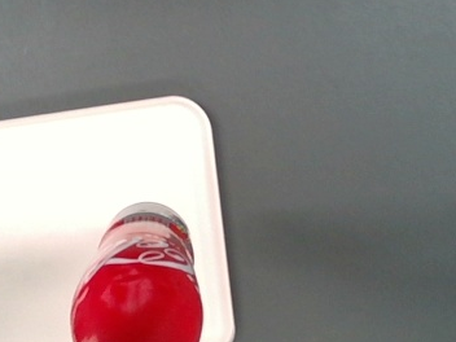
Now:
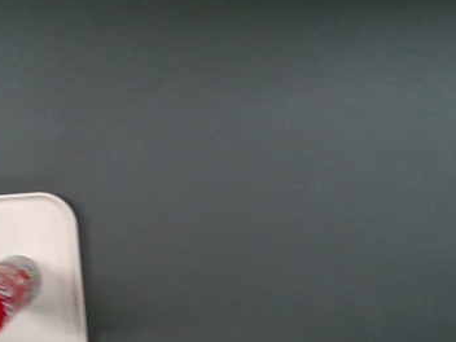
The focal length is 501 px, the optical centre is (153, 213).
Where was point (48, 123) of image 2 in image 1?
[174, 23]
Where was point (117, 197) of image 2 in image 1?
[249, 96]
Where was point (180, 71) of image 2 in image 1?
out of view
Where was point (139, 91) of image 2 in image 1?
out of view
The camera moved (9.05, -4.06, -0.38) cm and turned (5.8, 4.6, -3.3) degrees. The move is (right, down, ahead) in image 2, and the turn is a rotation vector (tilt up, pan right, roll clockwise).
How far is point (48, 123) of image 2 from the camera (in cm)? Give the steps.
Same point in image 1: (174, 23)
Lens distortion: small
Without the rotation = (174, 23) rotated by (-5.8, -4.6, 3.3) degrees = (143, 80)
Parallax in x = 143 − 48 = 95 px
Pixels from centre = 143 − 153 = -10 px
Depth = (focal length × move right − pixels from centre × move ahead) / parallax = (501 × 9.05 − (-10) × (-0.38)) / 95 = (4534.05 − 3.8) / 95 = 4530.25 / 95 = 47.7 cm
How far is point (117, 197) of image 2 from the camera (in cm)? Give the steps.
Same point in image 1: (249, 96)
Lens distortion: small
Without the rotation = (249, 96) rotated by (-5.8, -4.6, 3.3) degrees = (211, 154)
Parallax in x = 211 − 117 = 94 px
Pixels from centre = 211 − 153 = 58 px
Depth = (focal length × move right − pixels from centre × move ahead) / parallax = (501 × 9.05 − 58 × (-0.38)) / 94 = (4534.05 − (-22.04)) / 94 = 4556.09 / 94 = 48.5 cm
